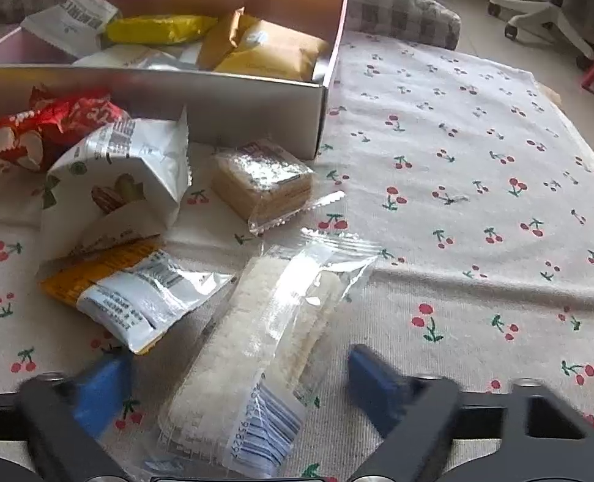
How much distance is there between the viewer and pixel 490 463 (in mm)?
61

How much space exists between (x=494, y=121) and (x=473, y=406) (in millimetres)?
282

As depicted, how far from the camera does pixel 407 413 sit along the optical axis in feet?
0.26

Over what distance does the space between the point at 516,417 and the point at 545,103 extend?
1.217 feet

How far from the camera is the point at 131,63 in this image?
0.30 metres

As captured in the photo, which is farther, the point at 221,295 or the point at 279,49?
the point at 279,49

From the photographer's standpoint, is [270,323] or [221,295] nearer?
[270,323]

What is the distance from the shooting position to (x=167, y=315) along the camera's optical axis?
0.14 metres

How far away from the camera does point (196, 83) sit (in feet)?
0.75

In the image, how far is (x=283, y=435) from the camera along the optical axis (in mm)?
135

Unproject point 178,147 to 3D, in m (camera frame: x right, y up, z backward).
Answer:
(-0.050, 0.040, -0.186)

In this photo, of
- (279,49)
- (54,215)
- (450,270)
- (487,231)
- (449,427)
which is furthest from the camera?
(279,49)

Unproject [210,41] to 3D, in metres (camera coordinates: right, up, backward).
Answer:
(-0.064, 0.156, -0.326)

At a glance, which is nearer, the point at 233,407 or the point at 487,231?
the point at 233,407

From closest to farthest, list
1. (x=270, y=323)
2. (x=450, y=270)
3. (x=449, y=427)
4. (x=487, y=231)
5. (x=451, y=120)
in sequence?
(x=449, y=427) → (x=270, y=323) → (x=450, y=270) → (x=487, y=231) → (x=451, y=120)

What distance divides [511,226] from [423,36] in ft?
0.87

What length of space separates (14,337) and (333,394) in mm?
127

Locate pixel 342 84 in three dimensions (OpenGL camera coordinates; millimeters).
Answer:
(36, 116, -325)

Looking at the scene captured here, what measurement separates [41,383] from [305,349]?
90 millimetres

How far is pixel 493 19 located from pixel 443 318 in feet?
6.29

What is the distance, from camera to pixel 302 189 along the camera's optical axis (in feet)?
0.70

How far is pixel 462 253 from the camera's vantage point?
212 millimetres

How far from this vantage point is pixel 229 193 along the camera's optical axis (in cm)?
21.3
